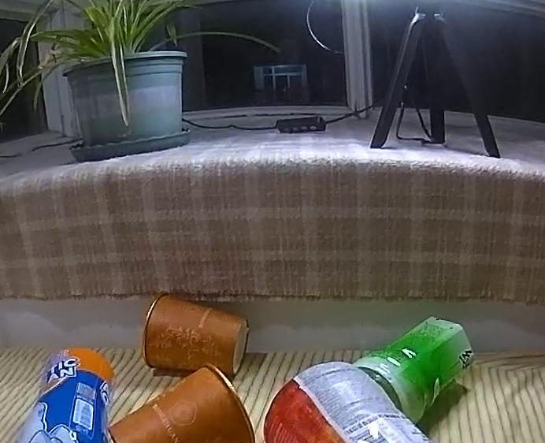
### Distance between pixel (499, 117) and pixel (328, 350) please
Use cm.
94.6 centimetres

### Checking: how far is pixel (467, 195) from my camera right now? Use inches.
16.4 inches

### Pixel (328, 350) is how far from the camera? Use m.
0.475 metres

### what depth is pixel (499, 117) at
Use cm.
114.1 centimetres

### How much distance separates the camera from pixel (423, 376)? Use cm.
33.9 centimetres

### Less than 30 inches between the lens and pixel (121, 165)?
Yes

